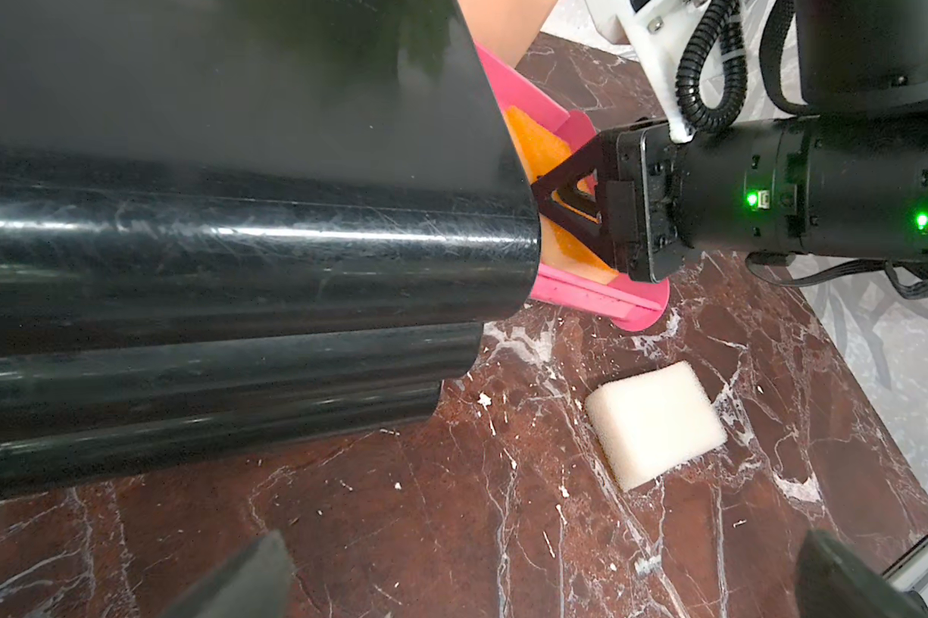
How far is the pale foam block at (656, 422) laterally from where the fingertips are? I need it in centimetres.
right 9.3 centimetres
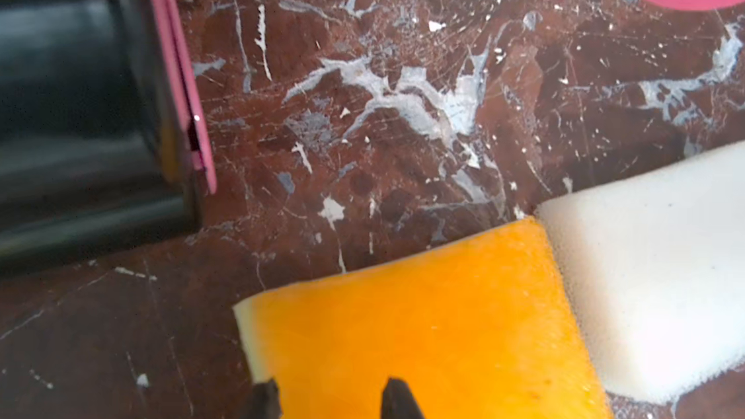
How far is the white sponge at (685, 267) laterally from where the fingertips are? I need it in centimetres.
right 13.5 centimetres
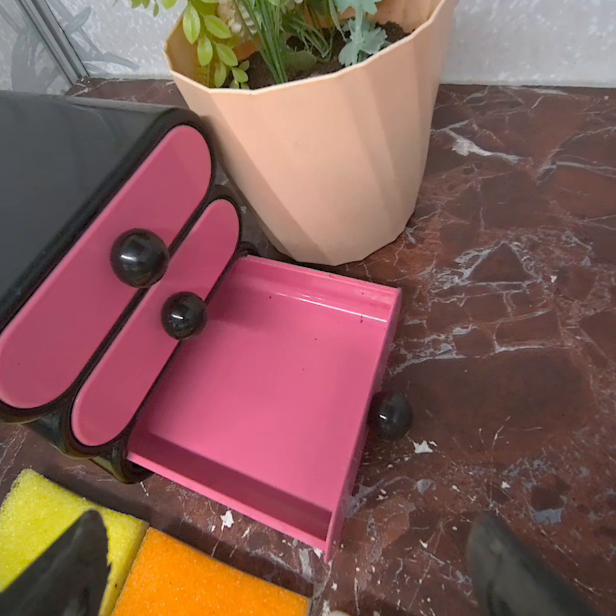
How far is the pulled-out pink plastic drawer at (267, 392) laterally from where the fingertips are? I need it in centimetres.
left 1.4 centimetres
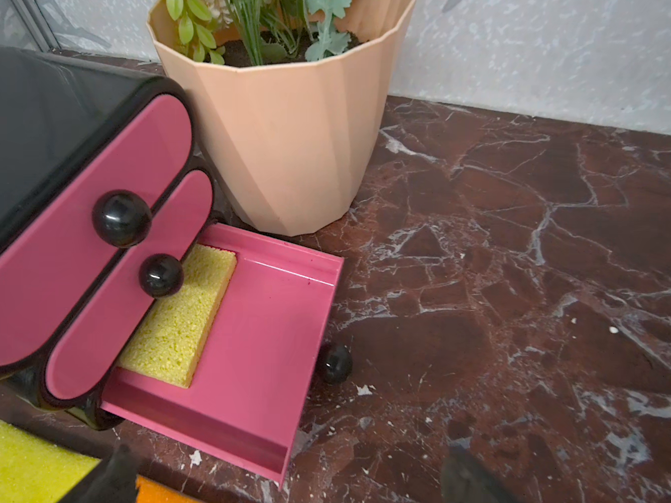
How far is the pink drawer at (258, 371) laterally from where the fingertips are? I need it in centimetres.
left 2.4 centimetres
